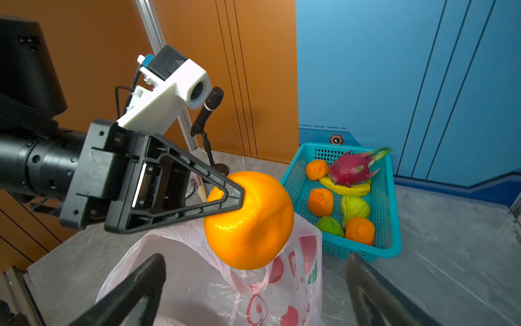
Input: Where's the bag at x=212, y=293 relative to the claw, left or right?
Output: In this image, the bag at x=212, y=293 sits on the gripper's left.
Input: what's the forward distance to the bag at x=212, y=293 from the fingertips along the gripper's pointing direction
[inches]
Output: Projected onto the approach axis, the distance from the fingertips to the bag at x=212, y=293 comes to 6.8in.
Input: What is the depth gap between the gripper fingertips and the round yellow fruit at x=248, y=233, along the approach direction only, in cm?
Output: In the gripper's forward direction, the gap from the tips to the round yellow fruit at x=248, y=233 measures 3.3cm.
